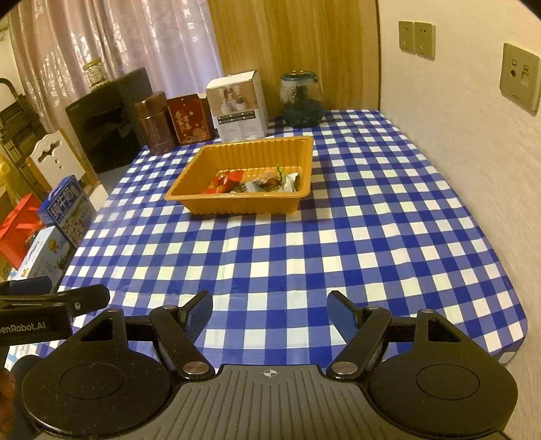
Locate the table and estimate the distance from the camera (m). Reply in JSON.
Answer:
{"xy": [338, 244], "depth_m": 0.395}

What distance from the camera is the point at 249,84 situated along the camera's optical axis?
0.578 metres

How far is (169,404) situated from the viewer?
4.3cm

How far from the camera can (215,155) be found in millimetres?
586

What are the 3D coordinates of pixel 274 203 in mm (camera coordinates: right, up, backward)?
(8, 54, -434)

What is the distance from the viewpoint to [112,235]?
497 mm

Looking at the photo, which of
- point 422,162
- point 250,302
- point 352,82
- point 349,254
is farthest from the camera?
point 352,82

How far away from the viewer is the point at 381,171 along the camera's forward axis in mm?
511

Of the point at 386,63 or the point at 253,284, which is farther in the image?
the point at 386,63

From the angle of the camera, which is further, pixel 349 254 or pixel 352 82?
pixel 352 82

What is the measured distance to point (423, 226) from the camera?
38.7 centimetres

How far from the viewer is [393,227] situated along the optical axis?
0.396m

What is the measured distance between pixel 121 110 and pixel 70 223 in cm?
50.7

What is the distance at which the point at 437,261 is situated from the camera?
1.094 ft

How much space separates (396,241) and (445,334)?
13.44 inches

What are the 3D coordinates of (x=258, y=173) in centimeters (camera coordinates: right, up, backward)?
(-2.6, 14.0, -57.0)

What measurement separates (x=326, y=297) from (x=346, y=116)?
637mm

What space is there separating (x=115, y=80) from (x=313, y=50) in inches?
28.80
